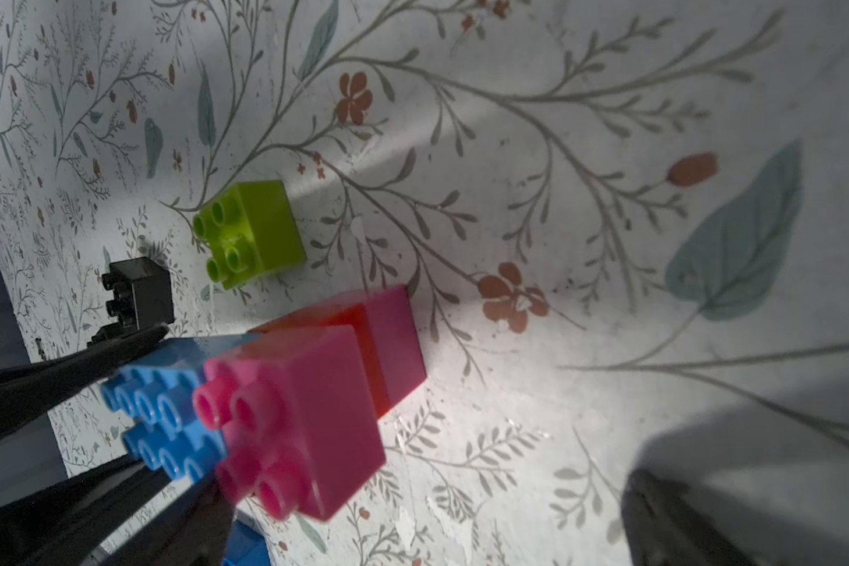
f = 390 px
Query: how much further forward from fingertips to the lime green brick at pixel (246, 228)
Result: Around 67 mm to go.
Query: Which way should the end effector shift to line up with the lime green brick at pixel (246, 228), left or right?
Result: Confirmed: left.
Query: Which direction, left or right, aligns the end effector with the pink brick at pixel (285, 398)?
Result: That's left.
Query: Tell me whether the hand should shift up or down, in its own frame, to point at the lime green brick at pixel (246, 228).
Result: It's up in the gripper's frame.
